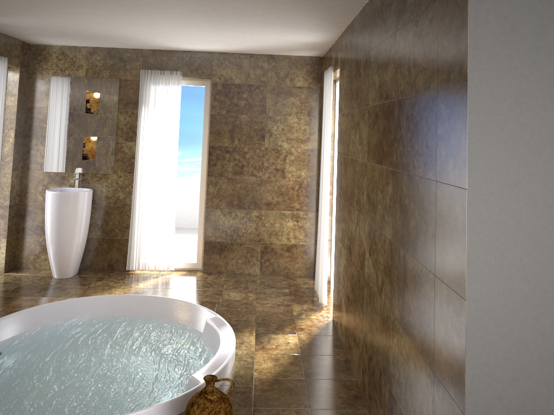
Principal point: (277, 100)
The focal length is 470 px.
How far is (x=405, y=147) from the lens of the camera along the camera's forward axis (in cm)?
221

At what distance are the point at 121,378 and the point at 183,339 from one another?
0.62m

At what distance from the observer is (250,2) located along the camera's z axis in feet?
10.8

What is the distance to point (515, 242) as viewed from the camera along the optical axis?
1.53m

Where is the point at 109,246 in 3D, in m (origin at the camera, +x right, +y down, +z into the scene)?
(-1.87, 1.63, 5.20)

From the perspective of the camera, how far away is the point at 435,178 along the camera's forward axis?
5.96 ft

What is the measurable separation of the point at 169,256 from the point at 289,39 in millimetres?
2728

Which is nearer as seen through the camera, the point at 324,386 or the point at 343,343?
the point at 324,386

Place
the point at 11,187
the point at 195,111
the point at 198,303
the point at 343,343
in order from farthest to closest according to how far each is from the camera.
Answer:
the point at 195,111 → the point at 11,187 → the point at 198,303 → the point at 343,343

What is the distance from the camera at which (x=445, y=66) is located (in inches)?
69.4

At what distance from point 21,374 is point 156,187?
252cm

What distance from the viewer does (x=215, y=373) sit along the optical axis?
2668 mm

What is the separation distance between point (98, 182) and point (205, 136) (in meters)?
1.29

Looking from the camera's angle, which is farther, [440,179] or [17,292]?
[17,292]

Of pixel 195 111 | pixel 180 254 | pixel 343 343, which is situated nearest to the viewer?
pixel 343 343

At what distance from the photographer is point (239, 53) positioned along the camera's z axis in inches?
212

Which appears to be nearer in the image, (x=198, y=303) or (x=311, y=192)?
(x=198, y=303)

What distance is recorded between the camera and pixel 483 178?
1546 millimetres

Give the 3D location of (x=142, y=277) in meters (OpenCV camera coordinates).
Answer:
(-1.44, 1.90, 4.99)

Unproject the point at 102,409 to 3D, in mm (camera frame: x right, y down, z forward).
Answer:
(-934, 1661, 2503)

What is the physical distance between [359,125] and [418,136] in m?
1.23

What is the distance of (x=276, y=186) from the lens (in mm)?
5305

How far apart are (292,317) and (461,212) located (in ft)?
9.66
